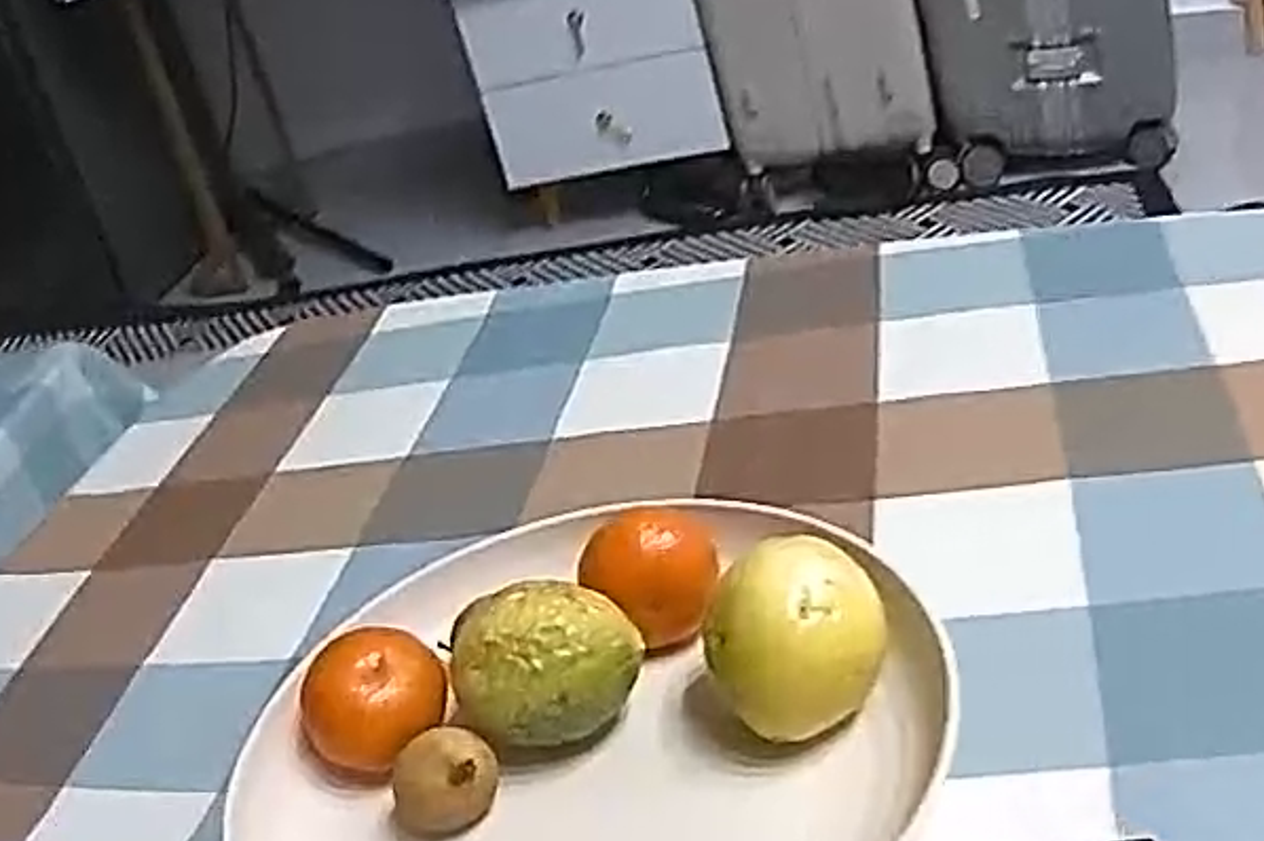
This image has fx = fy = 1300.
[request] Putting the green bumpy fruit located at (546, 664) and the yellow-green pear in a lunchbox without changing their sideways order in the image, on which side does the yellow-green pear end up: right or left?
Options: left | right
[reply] right
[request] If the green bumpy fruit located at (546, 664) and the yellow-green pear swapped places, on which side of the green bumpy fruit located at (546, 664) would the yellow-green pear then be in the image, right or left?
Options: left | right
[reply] left
